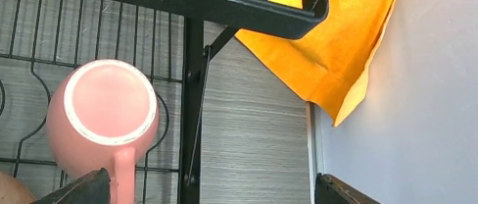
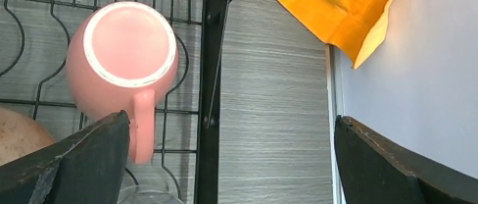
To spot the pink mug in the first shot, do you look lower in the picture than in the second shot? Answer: yes
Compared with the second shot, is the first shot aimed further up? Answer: yes
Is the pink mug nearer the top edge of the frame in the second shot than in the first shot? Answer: yes
